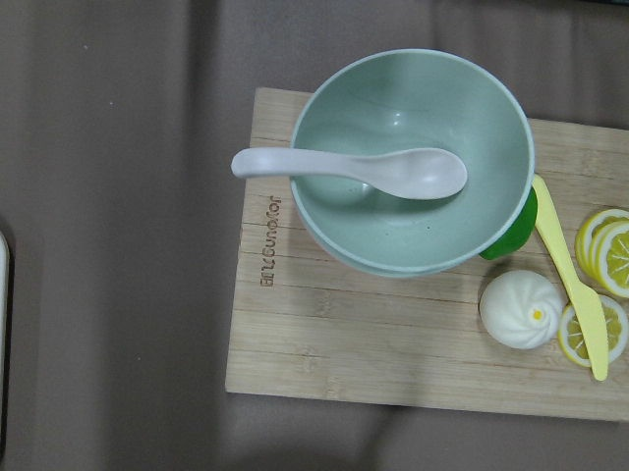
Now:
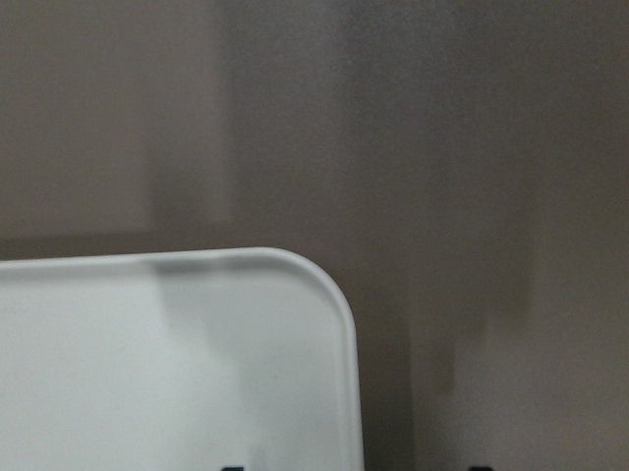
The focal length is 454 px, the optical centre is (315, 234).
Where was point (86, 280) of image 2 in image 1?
out of view
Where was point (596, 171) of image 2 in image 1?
[134, 196]
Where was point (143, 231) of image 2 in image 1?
out of view
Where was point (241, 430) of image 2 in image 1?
out of view
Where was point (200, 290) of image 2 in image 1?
out of view
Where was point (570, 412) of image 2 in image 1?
[117, 310]
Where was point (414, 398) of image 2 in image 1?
[41, 299]
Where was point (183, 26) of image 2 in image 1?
out of view
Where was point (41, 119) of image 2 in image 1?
out of view
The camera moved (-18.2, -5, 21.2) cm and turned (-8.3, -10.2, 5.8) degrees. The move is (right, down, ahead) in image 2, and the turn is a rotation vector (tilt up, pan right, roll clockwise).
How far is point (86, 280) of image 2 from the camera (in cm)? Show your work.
Same point in image 1: out of view, so can't triangulate
Depth ≈ 18.9 cm
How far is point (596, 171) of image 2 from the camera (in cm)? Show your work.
Same point in image 1: (134, 196)
Lens distortion: small
Without the rotation = (134, 196) rotated by (8.3, 10.2, -5.8) degrees = (214, 146)
Disparity in x = 214 - 596 = -382 px
Pixels from centre = 214 - 315 = -101 px
Depth = (focal length · move right - pixels from centre · move ahead) / disparity = (454 · (-18.2) - (-101) · 21.2) / (-382) = (-8262.8 - (-2141.2)) / (-382) = -6121.6 / (-382) = 16.0 cm
